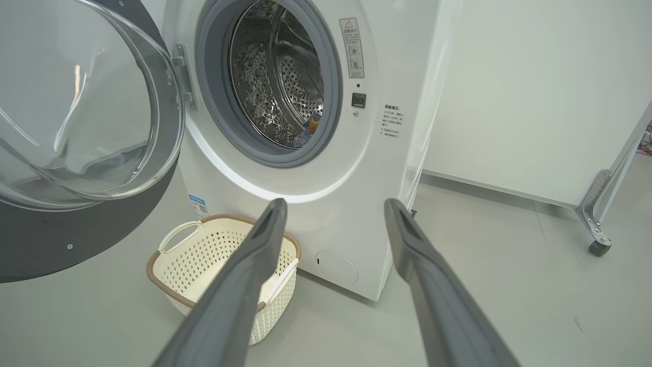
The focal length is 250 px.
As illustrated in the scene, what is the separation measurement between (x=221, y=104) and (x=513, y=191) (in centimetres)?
106.4

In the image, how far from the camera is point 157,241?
76.0cm

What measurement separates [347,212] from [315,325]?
0.283 meters

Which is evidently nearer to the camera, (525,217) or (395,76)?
(395,76)

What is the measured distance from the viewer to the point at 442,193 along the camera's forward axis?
1086mm

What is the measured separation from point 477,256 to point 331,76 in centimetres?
70.6

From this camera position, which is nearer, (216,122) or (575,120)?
(216,122)

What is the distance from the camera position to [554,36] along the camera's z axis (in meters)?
0.691

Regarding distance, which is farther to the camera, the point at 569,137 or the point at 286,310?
the point at 569,137

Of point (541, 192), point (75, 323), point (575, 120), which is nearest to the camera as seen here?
point (75, 323)

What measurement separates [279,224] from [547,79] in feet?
3.437

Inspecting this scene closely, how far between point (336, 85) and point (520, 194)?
0.933 metres

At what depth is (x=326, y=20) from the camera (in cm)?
36.9

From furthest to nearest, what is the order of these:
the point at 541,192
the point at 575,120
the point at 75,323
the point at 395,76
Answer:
1. the point at 541,192
2. the point at 575,120
3. the point at 75,323
4. the point at 395,76

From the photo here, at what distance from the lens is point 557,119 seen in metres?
0.785

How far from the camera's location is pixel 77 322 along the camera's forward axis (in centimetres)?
53.4

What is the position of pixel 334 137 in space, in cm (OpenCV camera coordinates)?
(1.6, -12.0, 45.2)

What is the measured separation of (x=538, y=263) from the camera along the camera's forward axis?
2.466 feet

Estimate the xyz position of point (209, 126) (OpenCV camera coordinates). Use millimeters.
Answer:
(-275, -181, 580)

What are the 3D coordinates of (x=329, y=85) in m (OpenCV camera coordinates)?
(0.006, -0.194, 0.406)

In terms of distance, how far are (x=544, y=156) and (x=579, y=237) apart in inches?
12.57

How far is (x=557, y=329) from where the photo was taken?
1.878 feet

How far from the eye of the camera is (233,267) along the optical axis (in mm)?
72
